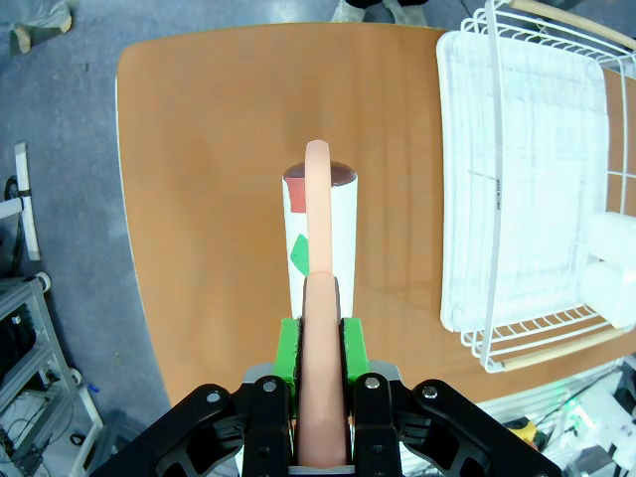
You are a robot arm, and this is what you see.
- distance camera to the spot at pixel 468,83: 41 centimeters
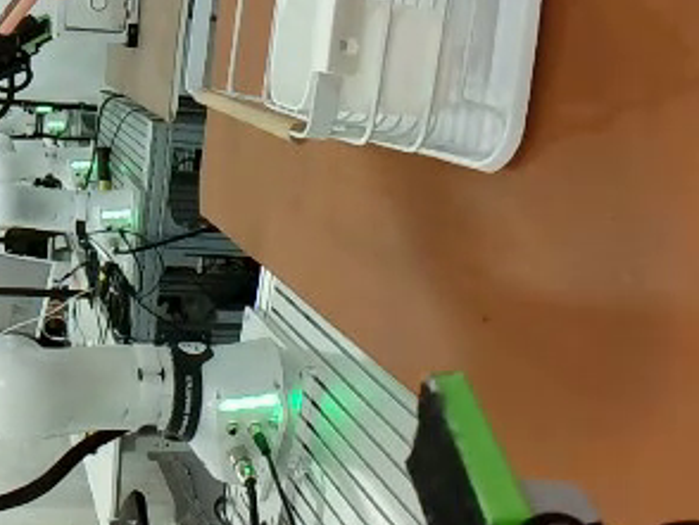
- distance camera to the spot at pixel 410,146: 53 centimeters
